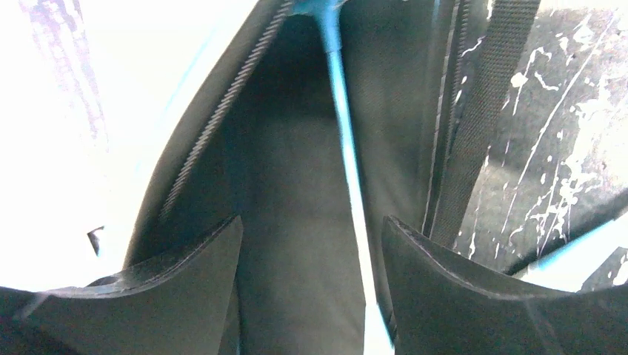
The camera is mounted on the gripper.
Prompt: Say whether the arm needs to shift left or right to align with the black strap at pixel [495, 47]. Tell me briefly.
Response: Hmm, right.

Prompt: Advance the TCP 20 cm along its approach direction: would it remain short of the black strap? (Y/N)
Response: N

